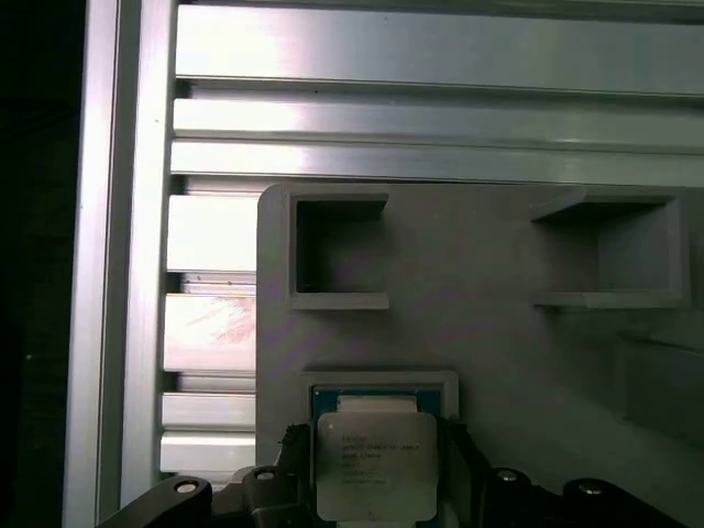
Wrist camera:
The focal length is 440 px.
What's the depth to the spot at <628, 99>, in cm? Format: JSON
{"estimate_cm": 18.3}
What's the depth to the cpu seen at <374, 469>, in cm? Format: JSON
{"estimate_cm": 15.1}
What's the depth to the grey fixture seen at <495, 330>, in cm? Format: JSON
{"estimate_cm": 17.1}
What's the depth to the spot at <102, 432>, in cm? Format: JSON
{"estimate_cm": 17.3}
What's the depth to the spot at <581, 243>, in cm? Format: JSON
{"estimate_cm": 17.2}
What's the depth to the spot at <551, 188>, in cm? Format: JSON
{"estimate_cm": 17.4}
